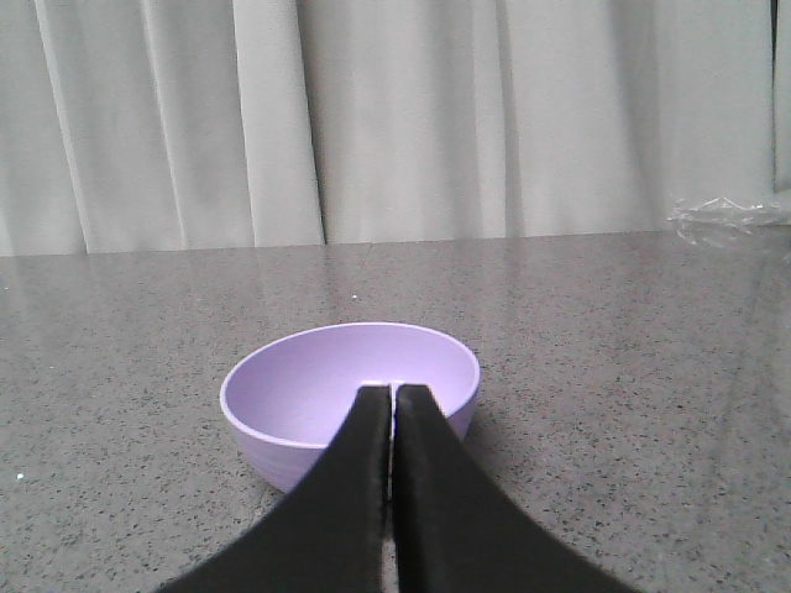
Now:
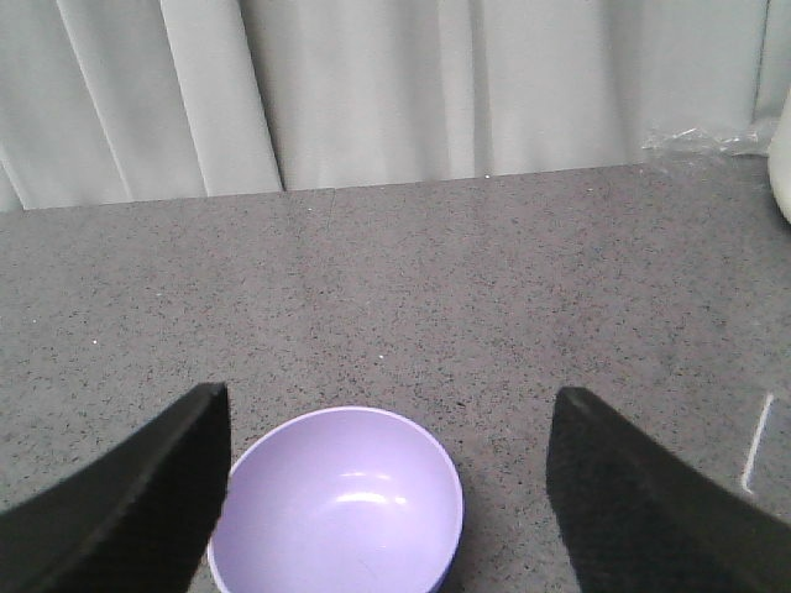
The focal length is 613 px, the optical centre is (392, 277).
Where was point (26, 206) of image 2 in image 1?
[89, 250]
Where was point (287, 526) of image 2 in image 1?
[299, 424]
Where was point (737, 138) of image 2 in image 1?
[760, 206]
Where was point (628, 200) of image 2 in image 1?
[656, 253]
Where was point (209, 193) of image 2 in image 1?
[257, 244]
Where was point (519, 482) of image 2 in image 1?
[543, 417]
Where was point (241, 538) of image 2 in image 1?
[253, 411]
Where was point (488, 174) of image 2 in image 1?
[519, 235]
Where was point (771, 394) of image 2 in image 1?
out of view
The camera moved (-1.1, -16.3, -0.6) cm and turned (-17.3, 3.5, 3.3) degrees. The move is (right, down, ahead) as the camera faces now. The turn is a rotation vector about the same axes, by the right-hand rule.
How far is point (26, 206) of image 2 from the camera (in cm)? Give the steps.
In image 1: (89, 250)
Lens distortion: small
Without the rotation = (89, 250) rotated by (17.3, -3.5, -3.3) degrees = (14, 73)
Parallax in y = 73 − 206 = -133 px
Pixels from centre = 73 − 277 = -204 px
Depth = (focal length × move down − pixels from centre × move ahead) ÷ parallax = (613 × (-16.3) − (-204) × (-0.6)) ÷ (-133) = (-9991.9 − 122.4) ÷ (-133) = -10114.3 ÷ (-133) = 76.0 cm
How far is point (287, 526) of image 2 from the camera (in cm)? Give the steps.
In image 1: (299, 424)
Lens distortion: small
Without the rotation = (299, 424) rotated by (17.3, -3.5, -3.3) degrees = (266, 243)
Parallax in y = 243 − 526 = -283 px
Pixels from centre = 243 − 277 = -34 px
Depth = (focal length × move down − pixels from centre × move ahead) ÷ parallax = (613 × (-16.3) − (-34) × (-0.6)) ÷ (-283) = (-9991.9 − 20.4) ÷ (-283) = -10012.3 ÷ (-283) = 35.4 cm
